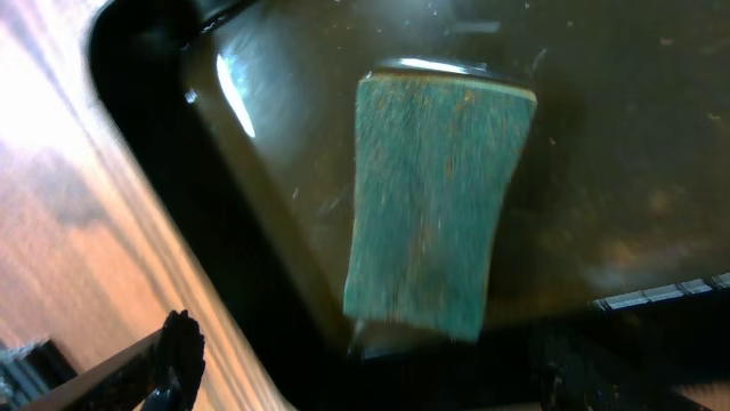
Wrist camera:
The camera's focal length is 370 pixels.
Operator: Let's figure out how wide the green rectangular sponge is. Round it.
Robot: ~0.05 meters
Operator: Give me a length estimate for the green rectangular sponge. Round it.
Robot: ~0.11 meters
